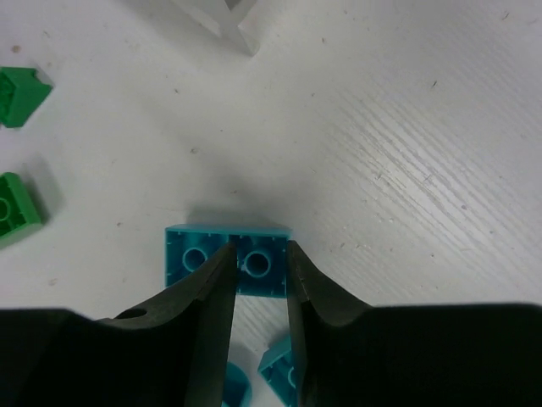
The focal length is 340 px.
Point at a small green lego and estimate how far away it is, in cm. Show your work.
Pixel: (23, 92)
Endpoints: (25, 68), (25, 121)
Apparent span = 121 - 68 = 53 px
Physical span ≈ 3.1 cm
Distance = focal length · physical span / apparent span = 340 · 3.1 / 53 = 19.9 cm
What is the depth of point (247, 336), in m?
0.19
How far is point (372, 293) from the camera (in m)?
0.18
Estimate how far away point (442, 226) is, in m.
0.17
